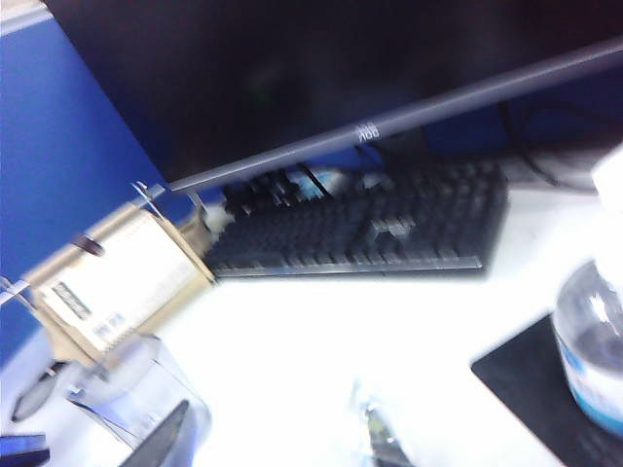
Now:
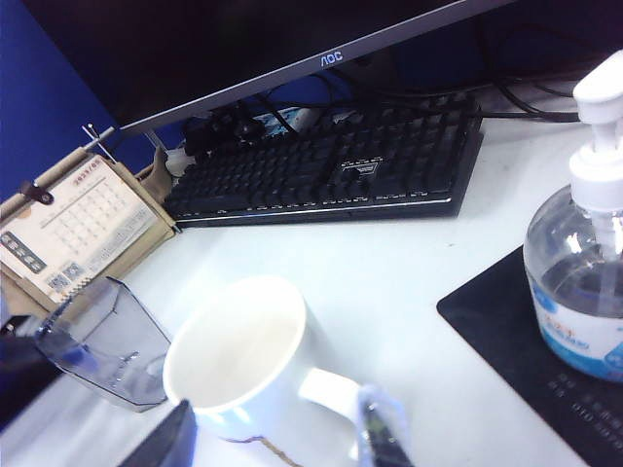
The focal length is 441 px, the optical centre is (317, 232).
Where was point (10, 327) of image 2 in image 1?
[51, 373]
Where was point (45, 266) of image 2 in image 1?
[92, 314]
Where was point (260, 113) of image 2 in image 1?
[297, 176]
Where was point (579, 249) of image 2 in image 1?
[607, 319]
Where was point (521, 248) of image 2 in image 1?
[551, 315]
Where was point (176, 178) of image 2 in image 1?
[216, 234]
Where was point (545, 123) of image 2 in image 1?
[569, 194]
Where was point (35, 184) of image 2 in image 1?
[91, 238]
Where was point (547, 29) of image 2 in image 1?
[568, 109]
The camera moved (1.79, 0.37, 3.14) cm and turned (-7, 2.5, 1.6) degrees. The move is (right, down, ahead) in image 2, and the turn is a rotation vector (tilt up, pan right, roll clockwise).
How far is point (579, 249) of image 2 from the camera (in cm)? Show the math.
In image 1: (607, 319)
Lens distortion: small
With the camera's turn undone = (607, 319) rotated by (7, -2.5, -1.6) degrees = (578, 255)
Disparity in y = 255 − 249 = 6 px, too small to triangulate
Depth ≈ 21.5 cm
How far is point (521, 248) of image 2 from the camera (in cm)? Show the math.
In image 1: (551, 315)
Lens distortion: small
With the camera's turn undone = (551, 315) rotated by (7, -2.5, -1.6) degrees = (525, 253)
Disparity in y = 253 − 248 = 5 px, too small to triangulate
Depth ≈ 34.3 cm
